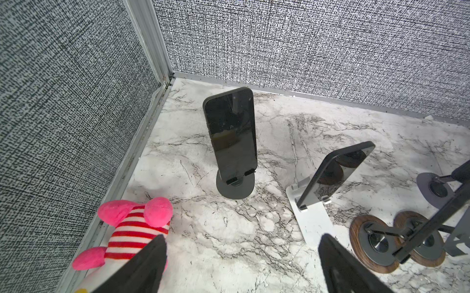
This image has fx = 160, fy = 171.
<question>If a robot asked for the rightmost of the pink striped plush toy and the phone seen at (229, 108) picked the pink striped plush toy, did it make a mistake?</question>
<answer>yes</answer>
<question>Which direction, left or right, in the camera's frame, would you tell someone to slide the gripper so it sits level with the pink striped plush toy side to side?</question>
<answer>left</answer>
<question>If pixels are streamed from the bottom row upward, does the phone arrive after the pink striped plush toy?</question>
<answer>yes</answer>
